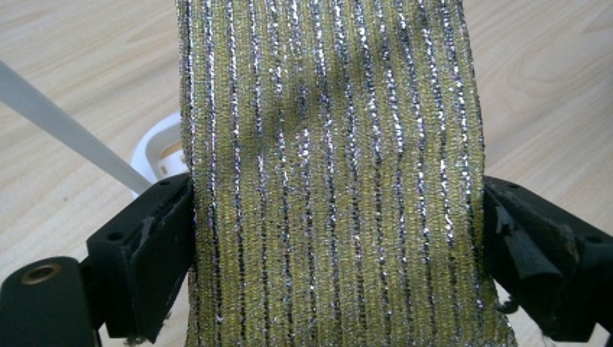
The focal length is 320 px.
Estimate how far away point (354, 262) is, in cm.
7.9
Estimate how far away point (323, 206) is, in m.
0.081
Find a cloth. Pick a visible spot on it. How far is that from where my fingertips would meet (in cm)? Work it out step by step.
Where the fingertips would meet: pixel (333, 194), depth ≈ 11.4 cm
Cloth: pixel (333, 136), depth ≈ 8.2 cm
Forward = object depth - fingertip depth = 8.2 - 11.4 = -3.2 cm
Right of the fingertips ≈ -0.3 cm
Down from the fingertips ≈ -1.7 cm
Distance = √(forward² + right² + down²) = √((-3.2)² + (-0.3)² + (-1.7)²) = 3.6 cm
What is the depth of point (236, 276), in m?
0.079
